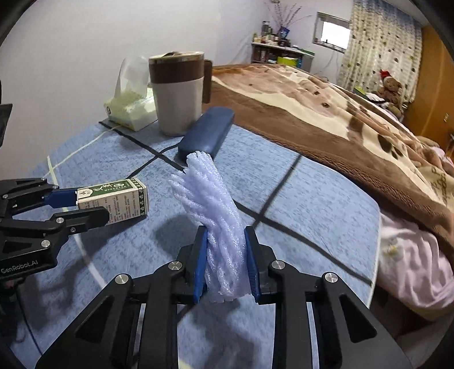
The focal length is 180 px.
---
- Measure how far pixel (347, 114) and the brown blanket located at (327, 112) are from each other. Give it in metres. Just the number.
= 0.109
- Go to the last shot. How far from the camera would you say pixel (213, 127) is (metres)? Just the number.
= 0.274
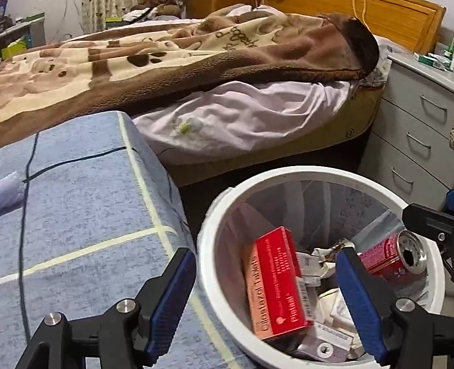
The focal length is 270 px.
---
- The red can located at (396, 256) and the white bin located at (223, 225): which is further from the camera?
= white bin
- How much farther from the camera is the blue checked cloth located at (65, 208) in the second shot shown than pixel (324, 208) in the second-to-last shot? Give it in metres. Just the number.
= 0.065
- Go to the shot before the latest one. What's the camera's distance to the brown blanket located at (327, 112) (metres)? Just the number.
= 0.586
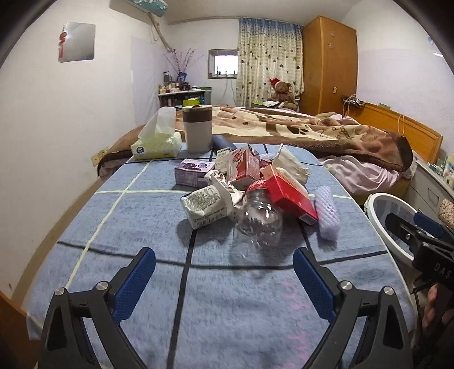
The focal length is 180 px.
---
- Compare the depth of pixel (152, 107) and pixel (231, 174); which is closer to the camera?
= pixel (231, 174)
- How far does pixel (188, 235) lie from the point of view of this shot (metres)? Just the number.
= 0.236
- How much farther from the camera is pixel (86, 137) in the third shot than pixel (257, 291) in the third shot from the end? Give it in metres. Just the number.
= 0.949
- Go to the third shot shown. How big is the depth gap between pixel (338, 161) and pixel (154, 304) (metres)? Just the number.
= 0.482
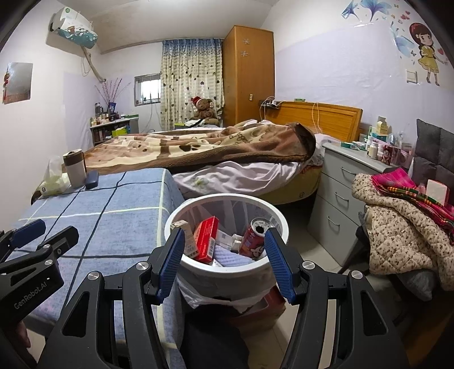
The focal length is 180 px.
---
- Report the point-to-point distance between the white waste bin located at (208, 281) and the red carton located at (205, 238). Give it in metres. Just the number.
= 0.112
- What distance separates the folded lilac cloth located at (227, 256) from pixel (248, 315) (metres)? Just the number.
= 0.249
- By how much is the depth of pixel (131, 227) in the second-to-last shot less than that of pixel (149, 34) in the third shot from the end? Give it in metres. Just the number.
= 0.904
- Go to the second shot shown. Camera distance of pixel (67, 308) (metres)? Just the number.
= 0.182
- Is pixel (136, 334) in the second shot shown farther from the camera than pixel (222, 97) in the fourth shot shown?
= no
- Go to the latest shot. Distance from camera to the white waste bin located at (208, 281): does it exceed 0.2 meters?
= yes
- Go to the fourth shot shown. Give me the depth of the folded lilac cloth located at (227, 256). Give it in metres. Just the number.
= 0.307
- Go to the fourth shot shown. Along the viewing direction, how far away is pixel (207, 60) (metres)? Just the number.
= 2.269
